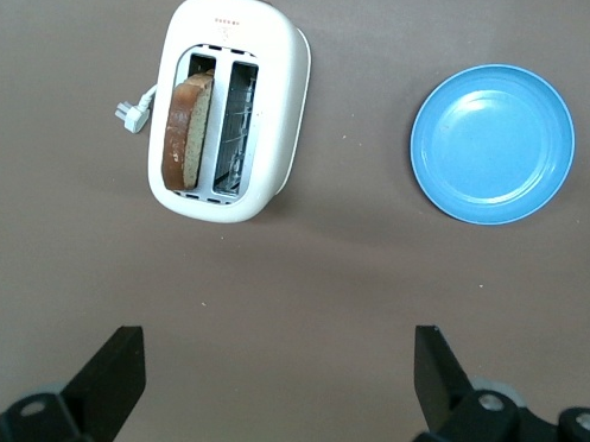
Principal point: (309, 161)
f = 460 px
Q1. Provide the 3D position vector of the toaster in the camera's frame, axes x right, y down, z forward, in cm.
A1. (-6.6, -11.7, 43.0)

Q2. Where does the bread slice lie, in cm, relative to the point between the gripper's closed fingertips? Use camera axes x right, y down, z forward.
A2. (-9.1, -11.7, 22.8)

